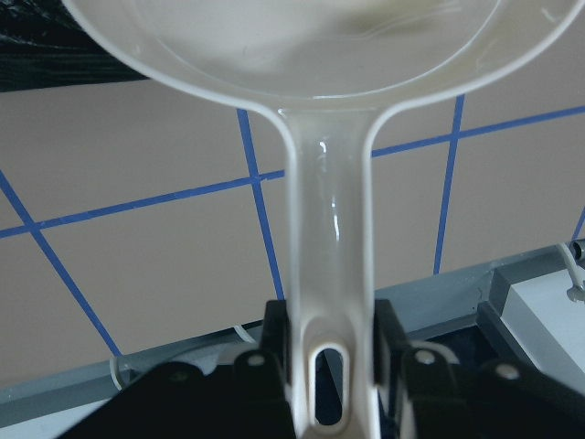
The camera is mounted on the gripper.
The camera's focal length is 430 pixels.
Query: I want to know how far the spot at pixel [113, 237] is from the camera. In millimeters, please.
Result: 472
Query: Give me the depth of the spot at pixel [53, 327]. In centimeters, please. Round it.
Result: 53
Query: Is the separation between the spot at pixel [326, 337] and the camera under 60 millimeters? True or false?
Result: false
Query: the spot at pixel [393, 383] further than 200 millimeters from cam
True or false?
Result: false
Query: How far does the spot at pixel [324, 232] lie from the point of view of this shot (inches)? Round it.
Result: 6
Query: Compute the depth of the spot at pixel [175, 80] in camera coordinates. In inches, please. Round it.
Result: 6
